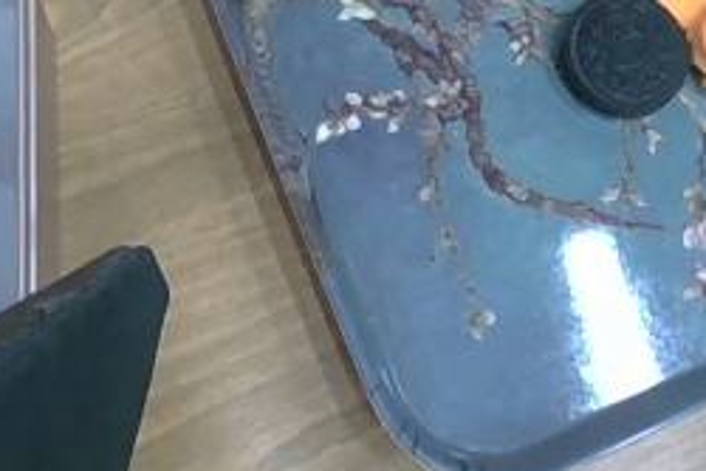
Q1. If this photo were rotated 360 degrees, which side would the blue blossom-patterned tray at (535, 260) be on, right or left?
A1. right

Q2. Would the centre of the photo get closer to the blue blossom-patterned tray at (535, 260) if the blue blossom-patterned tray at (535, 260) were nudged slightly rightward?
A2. no

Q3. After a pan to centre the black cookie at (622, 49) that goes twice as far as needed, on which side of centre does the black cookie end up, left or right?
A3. left

